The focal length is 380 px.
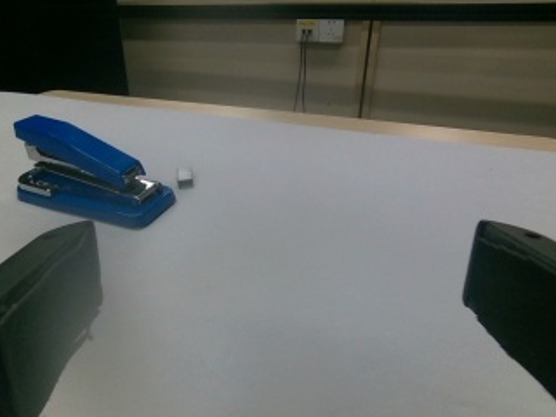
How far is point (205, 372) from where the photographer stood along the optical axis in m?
0.17

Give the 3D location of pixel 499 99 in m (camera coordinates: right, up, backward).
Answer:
(0.764, 0.377, -1.369)

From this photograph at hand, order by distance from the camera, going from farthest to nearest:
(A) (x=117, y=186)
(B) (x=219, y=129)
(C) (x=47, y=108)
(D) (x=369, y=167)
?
(C) (x=47, y=108) → (B) (x=219, y=129) → (D) (x=369, y=167) → (A) (x=117, y=186)

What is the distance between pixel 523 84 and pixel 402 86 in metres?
0.38

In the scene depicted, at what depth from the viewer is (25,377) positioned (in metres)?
0.06

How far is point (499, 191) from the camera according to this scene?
0.996ft

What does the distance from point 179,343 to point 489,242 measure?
14.9 centimetres

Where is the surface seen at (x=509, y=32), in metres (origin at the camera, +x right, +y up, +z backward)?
(0.747, 0.572, -1.280)

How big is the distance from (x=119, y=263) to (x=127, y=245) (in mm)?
17

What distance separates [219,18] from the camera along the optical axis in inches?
56.36

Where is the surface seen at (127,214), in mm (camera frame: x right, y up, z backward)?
(-106, -4, -258)

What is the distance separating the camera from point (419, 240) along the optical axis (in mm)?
253

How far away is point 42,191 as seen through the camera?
0.28 metres

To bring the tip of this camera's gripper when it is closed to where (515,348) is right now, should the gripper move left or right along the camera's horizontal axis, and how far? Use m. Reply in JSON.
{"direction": "right", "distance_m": 0.047}

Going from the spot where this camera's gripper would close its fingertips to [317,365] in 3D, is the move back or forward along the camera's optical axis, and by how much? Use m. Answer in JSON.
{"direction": "forward", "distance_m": 0.061}

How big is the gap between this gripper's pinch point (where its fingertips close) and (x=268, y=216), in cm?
16.3

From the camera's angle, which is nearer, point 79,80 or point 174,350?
point 174,350

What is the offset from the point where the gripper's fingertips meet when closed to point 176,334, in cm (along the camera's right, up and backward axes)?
(-5.0, -5.7, -7.4)

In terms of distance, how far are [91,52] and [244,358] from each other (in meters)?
1.28

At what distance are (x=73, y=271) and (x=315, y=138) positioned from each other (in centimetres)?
34.6

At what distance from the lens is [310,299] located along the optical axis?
0.682 feet

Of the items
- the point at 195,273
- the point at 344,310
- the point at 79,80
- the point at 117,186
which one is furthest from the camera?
the point at 79,80

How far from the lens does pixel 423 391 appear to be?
0.17m

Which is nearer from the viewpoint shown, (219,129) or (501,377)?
(501,377)

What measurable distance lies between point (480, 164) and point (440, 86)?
47.37 inches

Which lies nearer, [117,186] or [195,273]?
[195,273]

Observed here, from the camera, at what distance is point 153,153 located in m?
0.37
